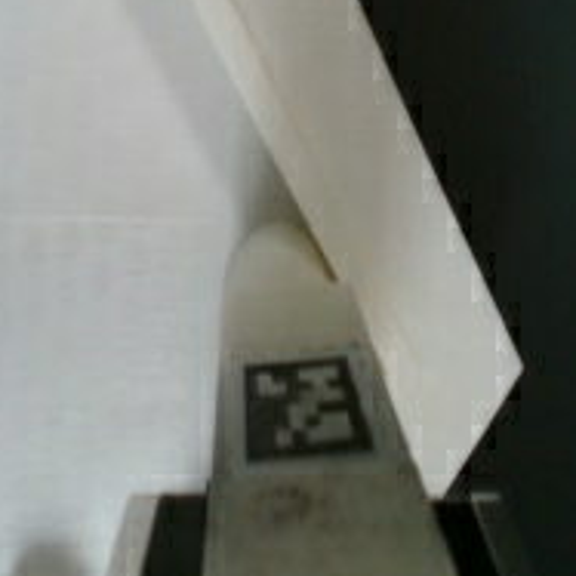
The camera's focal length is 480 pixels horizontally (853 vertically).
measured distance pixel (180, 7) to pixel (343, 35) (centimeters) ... 4.6
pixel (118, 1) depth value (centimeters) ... 12.5
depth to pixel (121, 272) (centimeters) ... 13.8
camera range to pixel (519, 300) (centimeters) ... 15.9
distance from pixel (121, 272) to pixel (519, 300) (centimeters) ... 12.4
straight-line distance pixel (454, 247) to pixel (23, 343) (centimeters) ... 11.9
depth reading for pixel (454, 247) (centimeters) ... 12.3
